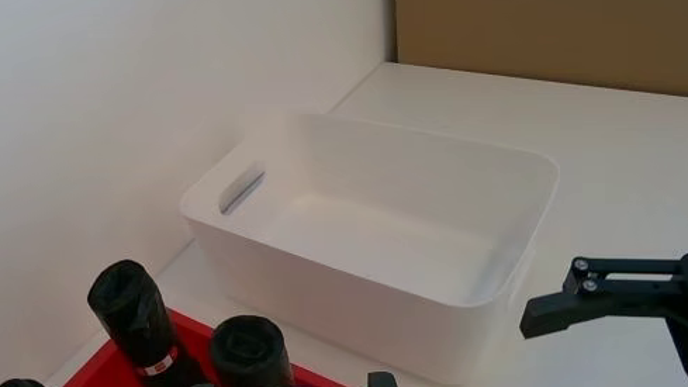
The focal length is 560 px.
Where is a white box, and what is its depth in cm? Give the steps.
Location: (377, 237)
Endpoints: (319, 335), (392, 126)
Apparent size = sqrt((392 - 319)^2 + (335 - 126)^2) = 221 px
Physical size ≈ 21.7 cm
Depth = focal length * physical size / apparent size = 560 * 21.7 / 221 = 55.0 cm
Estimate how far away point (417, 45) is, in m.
0.893
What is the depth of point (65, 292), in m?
0.530
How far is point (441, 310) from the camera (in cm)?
38.3
